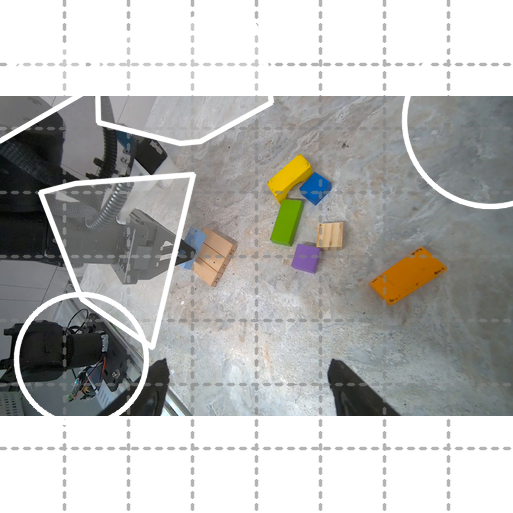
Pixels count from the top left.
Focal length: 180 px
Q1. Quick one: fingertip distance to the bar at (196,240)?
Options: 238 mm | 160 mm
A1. 238 mm

